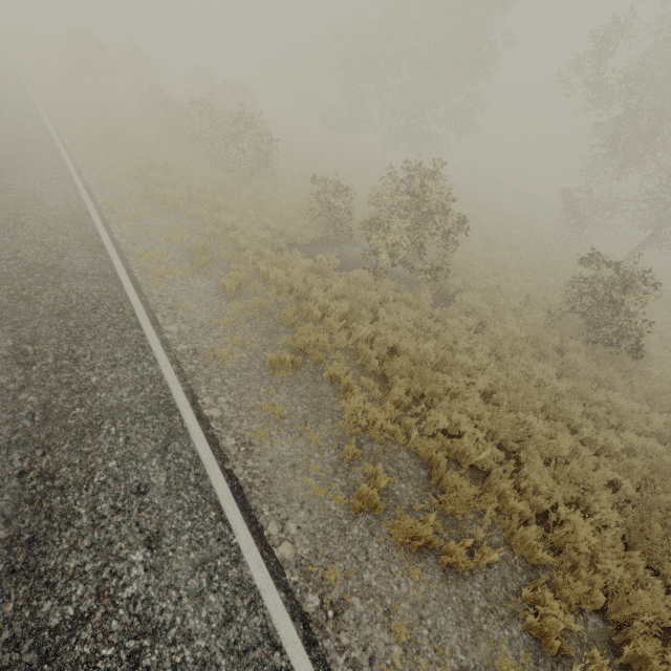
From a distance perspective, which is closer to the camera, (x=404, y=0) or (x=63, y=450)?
(x=63, y=450)

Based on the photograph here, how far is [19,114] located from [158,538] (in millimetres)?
20792

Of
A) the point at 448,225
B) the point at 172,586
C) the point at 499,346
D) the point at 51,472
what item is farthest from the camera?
the point at 448,225

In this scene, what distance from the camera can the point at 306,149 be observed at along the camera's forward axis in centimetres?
2675

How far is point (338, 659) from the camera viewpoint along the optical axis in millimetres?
3459

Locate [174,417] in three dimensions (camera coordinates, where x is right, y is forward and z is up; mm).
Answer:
(-2417, 5039, -1236)

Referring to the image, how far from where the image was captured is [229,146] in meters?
15.8

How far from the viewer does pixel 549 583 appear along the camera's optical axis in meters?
4.70

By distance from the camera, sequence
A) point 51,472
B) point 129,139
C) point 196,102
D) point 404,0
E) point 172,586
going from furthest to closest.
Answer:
point 404,0, point 196,102, point 129,139, point 51,472, point 172,586

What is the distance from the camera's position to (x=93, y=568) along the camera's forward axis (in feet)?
11.1

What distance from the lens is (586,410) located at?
8266 millimetres

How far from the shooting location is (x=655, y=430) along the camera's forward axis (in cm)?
823

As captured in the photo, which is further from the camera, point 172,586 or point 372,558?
point 372,558

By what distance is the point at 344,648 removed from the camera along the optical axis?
355 centimetres

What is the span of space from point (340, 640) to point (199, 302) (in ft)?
21.7

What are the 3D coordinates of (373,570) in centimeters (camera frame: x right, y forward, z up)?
(48, 423, -297)

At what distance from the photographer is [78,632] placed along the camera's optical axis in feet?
9.86

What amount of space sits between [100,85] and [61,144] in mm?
21063

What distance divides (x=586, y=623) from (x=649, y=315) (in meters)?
15.2

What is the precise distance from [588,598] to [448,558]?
197 centimetres
